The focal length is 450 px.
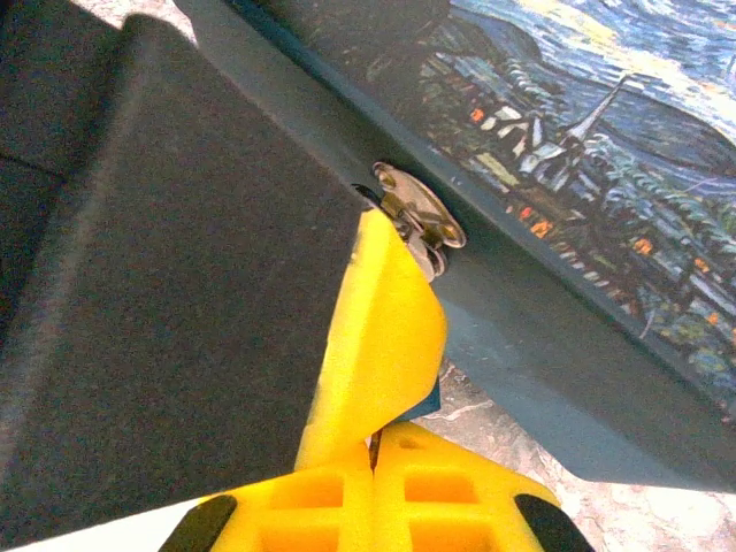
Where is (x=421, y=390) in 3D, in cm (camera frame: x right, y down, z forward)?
(0.9, 2.0, 8.0)

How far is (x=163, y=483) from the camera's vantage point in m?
0.045

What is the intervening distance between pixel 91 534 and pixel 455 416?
5.37 inches

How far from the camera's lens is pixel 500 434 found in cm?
15.9

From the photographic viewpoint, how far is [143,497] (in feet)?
0.143

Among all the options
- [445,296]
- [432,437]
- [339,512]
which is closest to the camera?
[339,512]

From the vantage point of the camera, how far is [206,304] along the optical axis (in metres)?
0.044

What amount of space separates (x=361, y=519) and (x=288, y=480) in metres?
0.017

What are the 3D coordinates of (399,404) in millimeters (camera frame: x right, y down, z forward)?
(5, 21, 74)

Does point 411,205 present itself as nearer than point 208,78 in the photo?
No

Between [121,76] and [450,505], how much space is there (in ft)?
0.204

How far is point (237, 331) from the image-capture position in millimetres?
47

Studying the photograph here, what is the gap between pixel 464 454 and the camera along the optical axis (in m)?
0.075

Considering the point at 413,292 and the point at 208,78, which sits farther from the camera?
the point at 413,292

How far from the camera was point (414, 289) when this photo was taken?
68 millimetres

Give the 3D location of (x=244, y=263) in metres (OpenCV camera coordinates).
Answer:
(-0.013, -0.001, 0.046)

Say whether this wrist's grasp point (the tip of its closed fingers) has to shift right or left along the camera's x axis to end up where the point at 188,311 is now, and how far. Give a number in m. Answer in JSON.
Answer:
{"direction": "left", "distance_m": 0.018}

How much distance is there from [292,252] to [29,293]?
25 millimetres

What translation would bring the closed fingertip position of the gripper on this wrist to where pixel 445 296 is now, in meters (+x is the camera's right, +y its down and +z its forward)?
(0.017, -0.031, 0.016)

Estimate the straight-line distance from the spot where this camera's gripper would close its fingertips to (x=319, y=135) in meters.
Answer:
0.068

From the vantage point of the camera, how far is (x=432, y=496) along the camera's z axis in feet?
0.241

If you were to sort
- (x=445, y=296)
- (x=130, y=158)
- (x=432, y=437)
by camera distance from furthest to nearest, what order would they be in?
(x=445, y=296) > (x=432, y=437) > (x=130, y=158)

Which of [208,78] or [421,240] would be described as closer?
[208,78]

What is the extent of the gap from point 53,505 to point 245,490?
0.031m

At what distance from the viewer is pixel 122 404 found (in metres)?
0.040

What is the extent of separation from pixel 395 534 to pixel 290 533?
1.4cm
